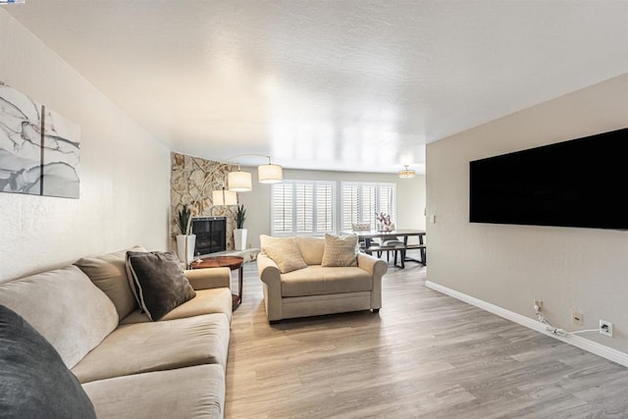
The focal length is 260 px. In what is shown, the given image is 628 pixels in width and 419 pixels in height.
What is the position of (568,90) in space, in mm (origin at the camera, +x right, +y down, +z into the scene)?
(2289, -1067, 2352)

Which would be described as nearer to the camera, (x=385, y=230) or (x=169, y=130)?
(x=169, y=130)

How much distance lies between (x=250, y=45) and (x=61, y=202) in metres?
1.71

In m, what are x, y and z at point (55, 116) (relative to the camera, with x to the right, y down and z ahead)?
(-1.73, -0.62, 1.75)

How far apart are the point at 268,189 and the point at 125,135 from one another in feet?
12.6

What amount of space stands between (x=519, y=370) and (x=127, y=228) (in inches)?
156

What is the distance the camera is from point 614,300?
2.14m

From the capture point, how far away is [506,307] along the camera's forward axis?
117 inches

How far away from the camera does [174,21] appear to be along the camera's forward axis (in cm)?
147

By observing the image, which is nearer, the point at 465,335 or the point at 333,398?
the point at 333,398

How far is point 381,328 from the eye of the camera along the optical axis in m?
2.74

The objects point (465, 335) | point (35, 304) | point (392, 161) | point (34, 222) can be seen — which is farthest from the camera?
point (392, 161)

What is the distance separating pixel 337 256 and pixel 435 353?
1492 millimetres

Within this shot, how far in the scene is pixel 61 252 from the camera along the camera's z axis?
1.84m

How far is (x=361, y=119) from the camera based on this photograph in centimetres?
307

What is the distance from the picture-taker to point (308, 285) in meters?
2.91

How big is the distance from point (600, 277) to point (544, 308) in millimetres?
602

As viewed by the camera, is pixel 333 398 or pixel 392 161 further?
pixel 392 161

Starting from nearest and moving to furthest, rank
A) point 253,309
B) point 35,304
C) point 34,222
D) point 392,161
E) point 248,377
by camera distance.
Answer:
point 35,304, point 34,222, point 248,377, point 253,309, point 392,161

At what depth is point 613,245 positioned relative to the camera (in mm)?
2137

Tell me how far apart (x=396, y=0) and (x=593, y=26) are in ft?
4.02

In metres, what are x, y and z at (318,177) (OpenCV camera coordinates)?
(0.12, -0.87, 7.03)

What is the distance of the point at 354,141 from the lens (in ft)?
13.3
